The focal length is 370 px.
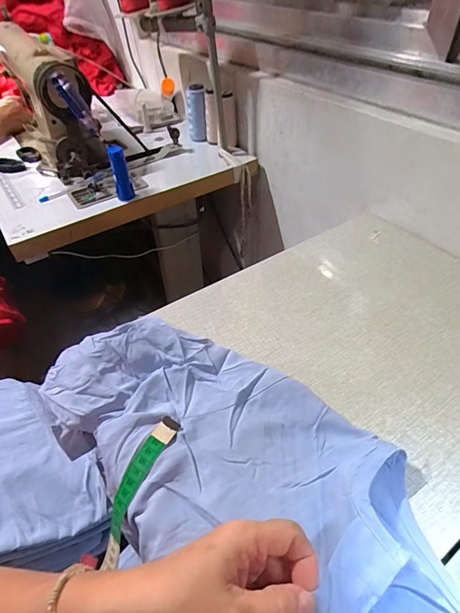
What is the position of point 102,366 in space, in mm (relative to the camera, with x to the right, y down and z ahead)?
(-136, 64, 397)

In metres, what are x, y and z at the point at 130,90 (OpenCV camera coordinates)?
(-0.285, -0.621, 1.069)

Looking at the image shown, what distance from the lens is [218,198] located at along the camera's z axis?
1.00 metres

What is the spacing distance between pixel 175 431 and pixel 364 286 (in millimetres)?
322

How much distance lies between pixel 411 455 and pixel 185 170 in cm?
72.9

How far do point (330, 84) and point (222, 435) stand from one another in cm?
62.3

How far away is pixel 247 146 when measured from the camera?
0.87 metres

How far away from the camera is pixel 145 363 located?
41.5 centimetres

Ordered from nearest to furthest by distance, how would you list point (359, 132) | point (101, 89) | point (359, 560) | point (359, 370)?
point (359, 560) < point (359, 370) < point (359, 132) < point (101, 89)

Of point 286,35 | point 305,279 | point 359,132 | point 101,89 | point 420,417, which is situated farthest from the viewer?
point 101,89

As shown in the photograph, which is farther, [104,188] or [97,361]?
[104,188]

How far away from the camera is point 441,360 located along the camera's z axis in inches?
16.71

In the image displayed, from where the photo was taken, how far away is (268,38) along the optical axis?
0.73m

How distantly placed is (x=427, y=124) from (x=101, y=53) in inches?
43.81

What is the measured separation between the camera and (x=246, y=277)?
541 mm

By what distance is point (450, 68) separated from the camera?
0.52 metres

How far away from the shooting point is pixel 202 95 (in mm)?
842

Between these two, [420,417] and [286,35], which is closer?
[420,417]

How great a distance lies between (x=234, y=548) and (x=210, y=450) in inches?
4.86

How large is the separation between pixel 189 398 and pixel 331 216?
501 millimetres

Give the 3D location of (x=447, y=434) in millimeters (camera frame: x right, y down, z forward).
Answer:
(212, 124, 362)

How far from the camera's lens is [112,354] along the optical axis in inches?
16.02
